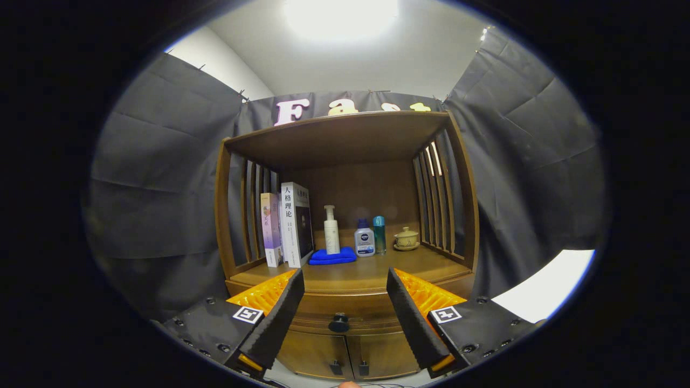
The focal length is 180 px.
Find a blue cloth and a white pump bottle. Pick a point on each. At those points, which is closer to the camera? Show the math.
Blue cloth: pixel (322, 259), depth ≈ 47.5 cm
White pump bottle: pixel (329, 224), depth ≈ 54.7 cm
Comparison: 47.5 < 54.7
Closer: blue cloth
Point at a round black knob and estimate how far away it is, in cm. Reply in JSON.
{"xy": [338, 326], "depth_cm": 25.9}
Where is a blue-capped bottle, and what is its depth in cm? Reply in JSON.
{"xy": [379, 224], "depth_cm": 54.1}
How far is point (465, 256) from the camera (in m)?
0.30
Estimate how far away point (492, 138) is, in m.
0.85
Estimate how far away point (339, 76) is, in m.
2.26
